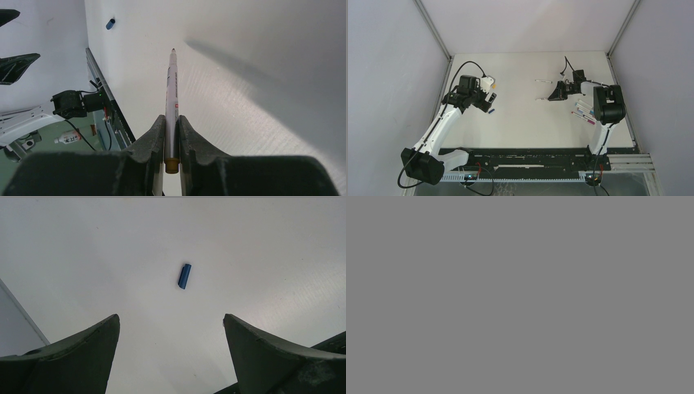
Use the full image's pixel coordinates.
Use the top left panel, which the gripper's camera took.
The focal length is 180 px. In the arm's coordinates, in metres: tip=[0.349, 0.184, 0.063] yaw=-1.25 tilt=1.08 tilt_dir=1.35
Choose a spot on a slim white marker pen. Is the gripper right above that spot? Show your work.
Slim white marker pen: pixel (171, 81)
Spot straight below the gripper: (218, 103)
Gap right in the picture ≈ -0.017 m
Gap up in the picture ≈ 0.026 m
Picture right, in the arm's axes = (cos(yaw), sin(yaw)) = (cos(-1.25), sin(-1.25)) = (0.315, -0.949)
Picture up, in the arm's axes = (-sin(yaw), cos(yaw)) = (0.949, 0.315)
Move = gap right × picture right + gap up × picture up = -0.017 × (0.315, -0.949) + 0.026 × (0.949, 0.315) = (0.019, 0.024) m
Goal = tip + move = (0.349, 0.184) + (0.019, 0.024) = (0.368, 0.208) m
Length of the move = √(0.019² + 0.024²) = 0.031 m
Lined up (within 0.02 m)? 0.031 ≥ 0.02, so no
